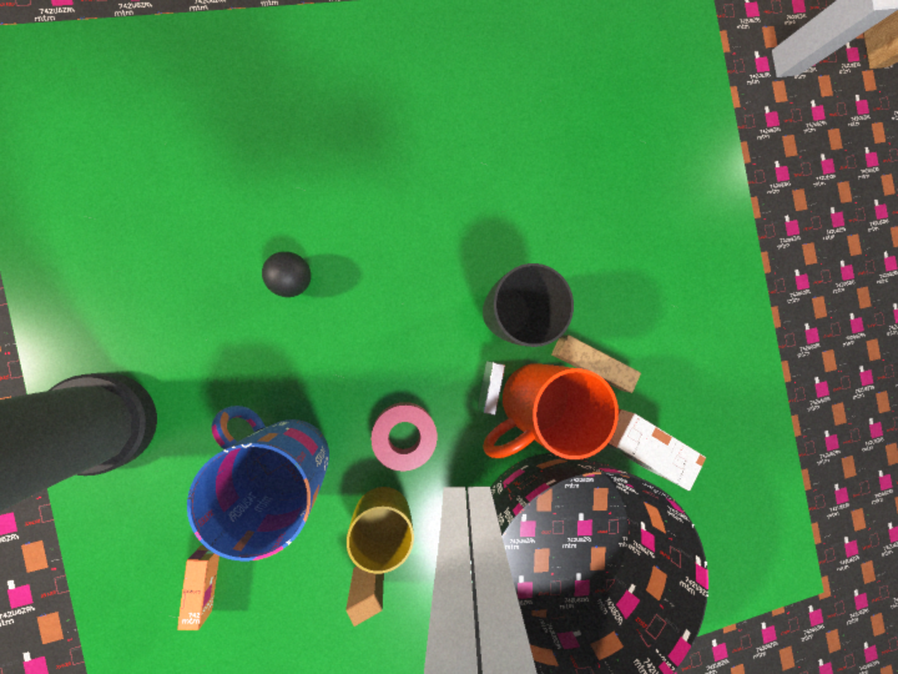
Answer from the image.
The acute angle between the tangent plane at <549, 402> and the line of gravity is 90 deg.
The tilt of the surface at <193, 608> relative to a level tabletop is 1 deg.
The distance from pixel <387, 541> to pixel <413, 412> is 5.3 inches.
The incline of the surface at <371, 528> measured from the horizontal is 0 deg.
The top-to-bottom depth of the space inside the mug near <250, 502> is 4.1 inches.
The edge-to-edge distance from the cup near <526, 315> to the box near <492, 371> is 0.9 inches.
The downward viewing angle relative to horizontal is 82 deg.
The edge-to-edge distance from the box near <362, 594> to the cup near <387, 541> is 0.4 inches.
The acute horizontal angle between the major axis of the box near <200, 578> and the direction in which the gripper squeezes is 83 deg.
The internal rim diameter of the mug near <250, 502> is 3.1 inches.
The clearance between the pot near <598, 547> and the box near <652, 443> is 0.6 inches.
